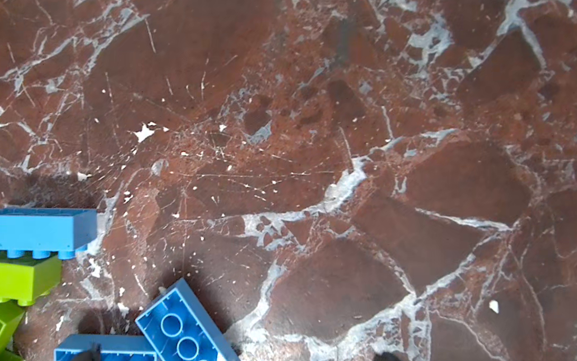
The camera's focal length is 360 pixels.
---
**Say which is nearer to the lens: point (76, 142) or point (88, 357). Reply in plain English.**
Point (88, 357) is closer.

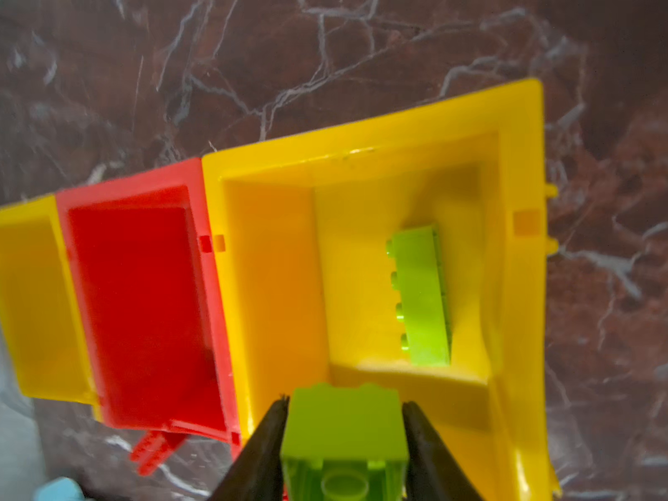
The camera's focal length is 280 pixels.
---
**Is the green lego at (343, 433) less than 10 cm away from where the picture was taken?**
yes

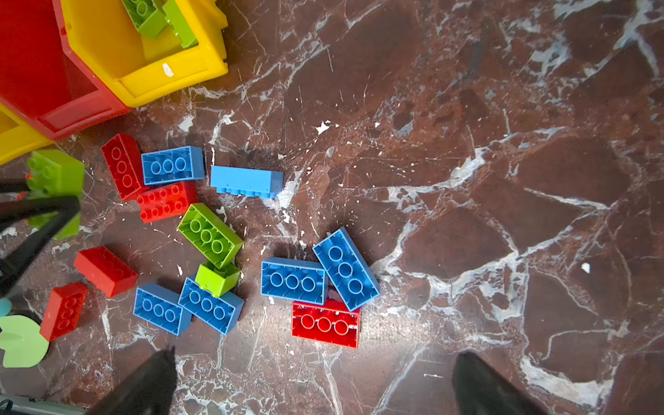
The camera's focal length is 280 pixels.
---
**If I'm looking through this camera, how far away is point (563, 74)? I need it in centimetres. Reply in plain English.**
Around 23.5 cm.

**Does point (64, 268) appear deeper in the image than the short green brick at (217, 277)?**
yes

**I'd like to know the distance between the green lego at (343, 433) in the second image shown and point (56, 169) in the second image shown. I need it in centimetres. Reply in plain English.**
Close to 40.1 cm.

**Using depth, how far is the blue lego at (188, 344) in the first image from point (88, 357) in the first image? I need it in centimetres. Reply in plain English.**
About 14.4 cm apart.

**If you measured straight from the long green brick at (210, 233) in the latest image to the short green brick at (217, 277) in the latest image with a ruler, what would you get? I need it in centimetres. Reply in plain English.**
The distance is about 4.6 cm.

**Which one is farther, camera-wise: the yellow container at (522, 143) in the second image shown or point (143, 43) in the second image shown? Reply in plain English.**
Point (143, 43) in the second image shown.

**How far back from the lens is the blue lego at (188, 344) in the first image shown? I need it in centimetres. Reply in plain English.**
Estimated at 21.5 cm.

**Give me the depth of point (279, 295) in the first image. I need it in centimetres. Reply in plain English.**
23.6 cm from the camera.

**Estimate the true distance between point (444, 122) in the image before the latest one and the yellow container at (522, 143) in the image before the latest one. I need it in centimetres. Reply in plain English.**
Close to 2.1 cm.

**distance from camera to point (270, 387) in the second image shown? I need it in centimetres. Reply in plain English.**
Point (270, 387) in the second image shown sits about 13.6 cm away.

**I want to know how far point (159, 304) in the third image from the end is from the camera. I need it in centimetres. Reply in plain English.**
Its depth is about 21.6 cm.

